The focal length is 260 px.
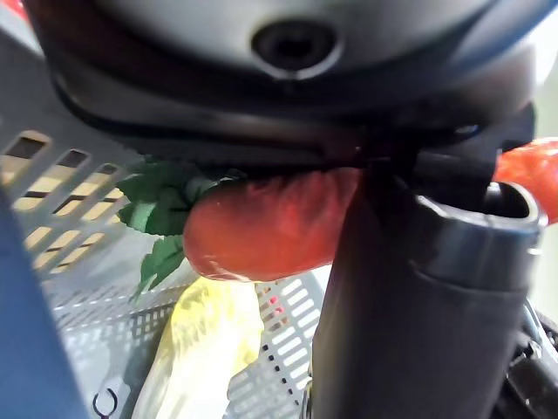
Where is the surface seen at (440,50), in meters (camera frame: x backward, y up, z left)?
(-0.041, 0.028, -0.024)

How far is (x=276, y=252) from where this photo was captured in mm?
81

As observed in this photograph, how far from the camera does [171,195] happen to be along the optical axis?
9.5cm

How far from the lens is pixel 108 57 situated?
0.137 feet

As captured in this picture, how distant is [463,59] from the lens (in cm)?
4.2

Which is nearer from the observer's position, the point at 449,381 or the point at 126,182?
the point at 449,381

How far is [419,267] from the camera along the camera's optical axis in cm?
4.4

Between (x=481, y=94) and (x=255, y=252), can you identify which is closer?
(x=481, y=94)

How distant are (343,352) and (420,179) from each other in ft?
0.132

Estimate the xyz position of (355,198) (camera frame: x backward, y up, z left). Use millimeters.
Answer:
(-60, 6, -15)

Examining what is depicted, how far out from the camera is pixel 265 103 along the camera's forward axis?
0.049m

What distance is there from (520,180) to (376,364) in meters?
0.073

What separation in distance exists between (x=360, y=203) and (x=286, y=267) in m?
0.037

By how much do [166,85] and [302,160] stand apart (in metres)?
0.033

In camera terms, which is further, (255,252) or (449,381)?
(255,252)

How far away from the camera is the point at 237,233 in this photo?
0.081 metres

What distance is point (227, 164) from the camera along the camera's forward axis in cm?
7.2

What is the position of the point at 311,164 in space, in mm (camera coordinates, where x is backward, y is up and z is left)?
(-70, 16, -6)

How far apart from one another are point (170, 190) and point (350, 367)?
8.1 centimetres

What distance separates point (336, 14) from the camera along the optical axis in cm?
3.7

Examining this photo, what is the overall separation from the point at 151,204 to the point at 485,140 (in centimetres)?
10.1
